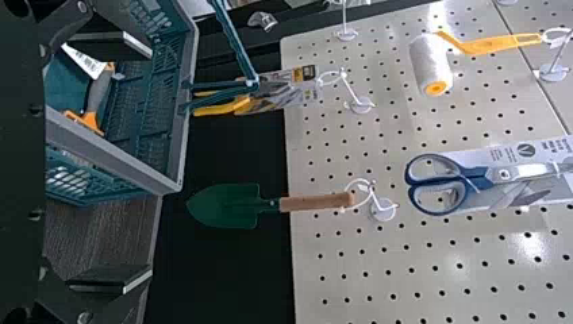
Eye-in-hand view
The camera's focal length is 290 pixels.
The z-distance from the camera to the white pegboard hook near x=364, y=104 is 49 cm.
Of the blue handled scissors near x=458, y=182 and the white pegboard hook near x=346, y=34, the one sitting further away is the white pegboard hook.
